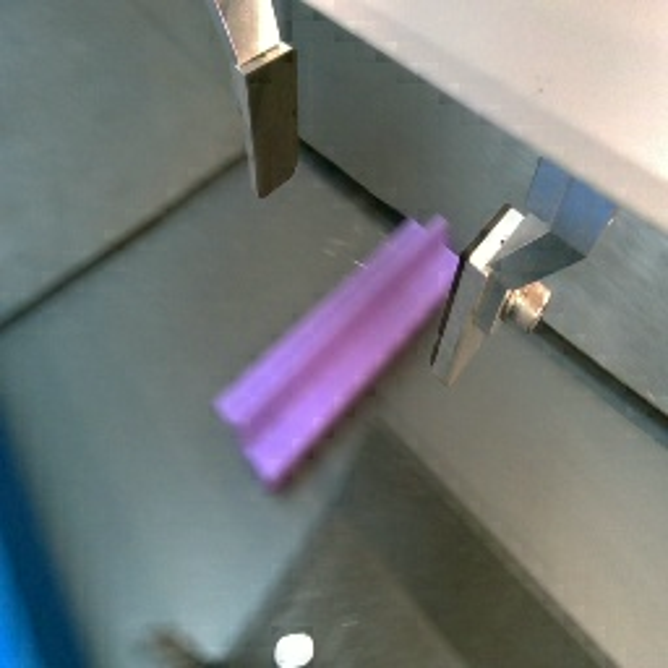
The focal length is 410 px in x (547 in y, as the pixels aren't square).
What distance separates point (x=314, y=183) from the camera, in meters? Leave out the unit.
0.32

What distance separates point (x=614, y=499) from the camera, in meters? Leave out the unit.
0.20

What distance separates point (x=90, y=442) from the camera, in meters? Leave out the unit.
0.22

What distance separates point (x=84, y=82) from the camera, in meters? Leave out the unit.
0.27

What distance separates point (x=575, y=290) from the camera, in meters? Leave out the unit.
0.24

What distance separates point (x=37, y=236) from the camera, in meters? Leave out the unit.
0.26

